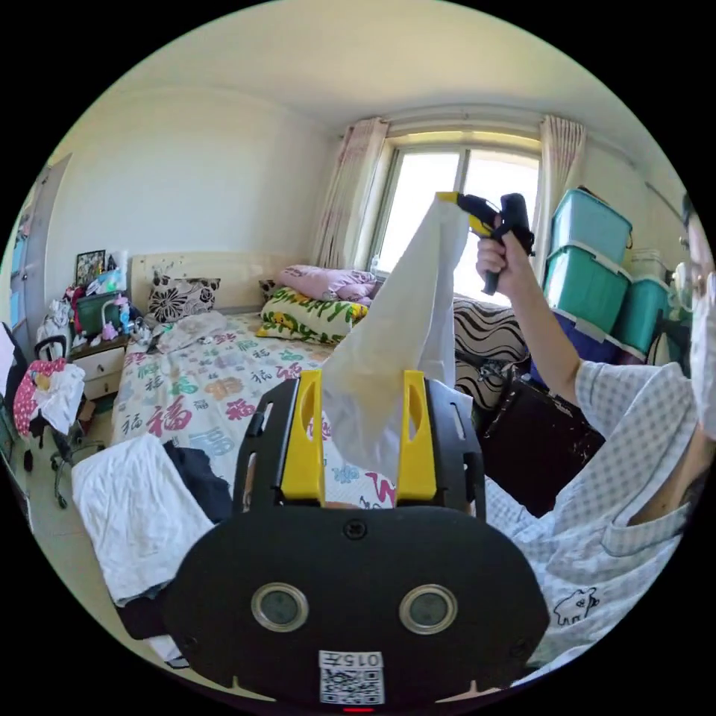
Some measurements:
From the camera's point of view, is point x=231, y=259 more than 1 metre away? Answer yes or no.
yes
Point to the bed, then give the depth in meters.
x=201, y=388, 0.8 metres
